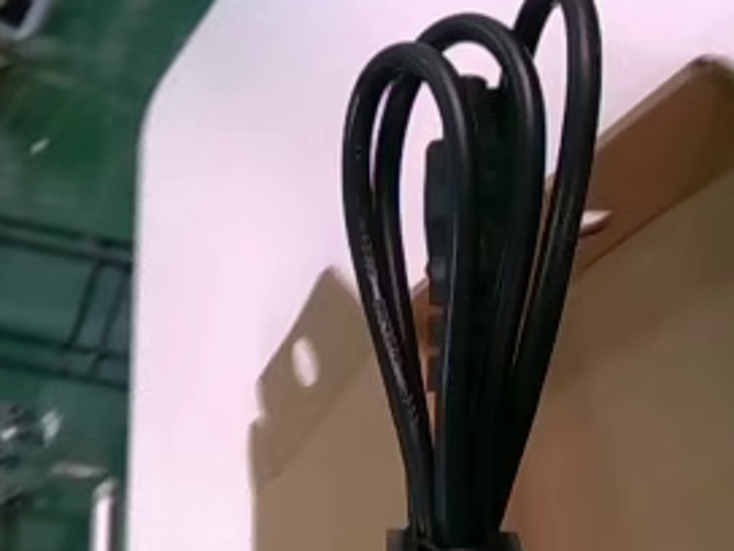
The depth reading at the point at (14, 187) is 410.4 centimetres.
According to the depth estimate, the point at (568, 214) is 15.0 centimetres from the camera.
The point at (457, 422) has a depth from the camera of 14.9 centimetres.
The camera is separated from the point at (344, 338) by 48.5 centimetres.
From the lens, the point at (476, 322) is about 14.8 centimetres away.
